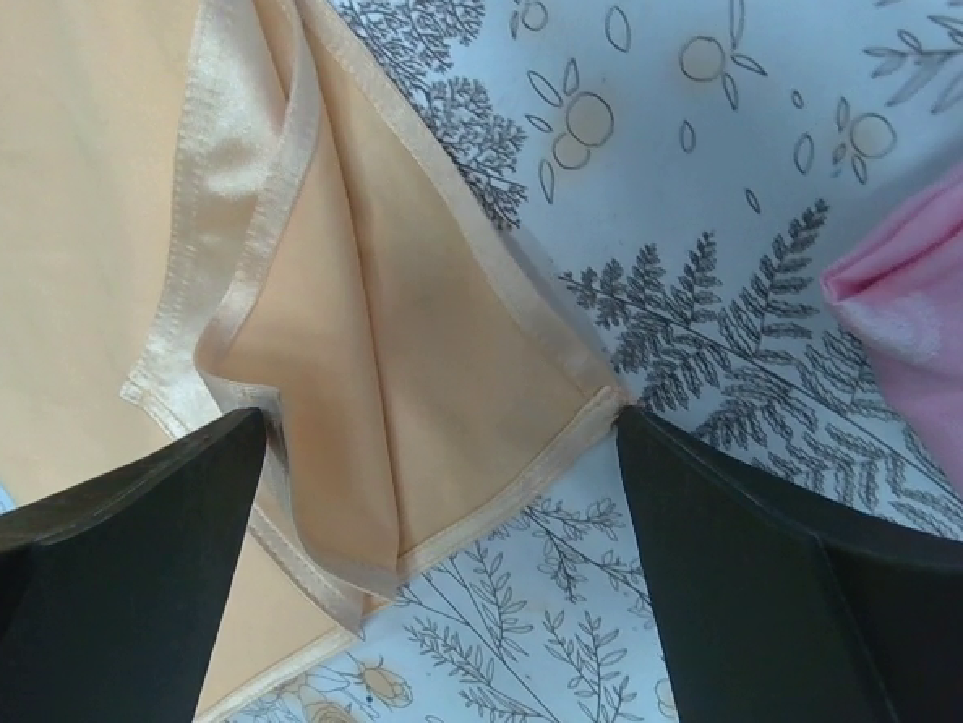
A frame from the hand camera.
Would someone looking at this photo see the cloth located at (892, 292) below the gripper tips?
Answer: No.
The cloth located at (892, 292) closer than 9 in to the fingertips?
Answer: Yes.
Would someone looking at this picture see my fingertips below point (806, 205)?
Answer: Yes.
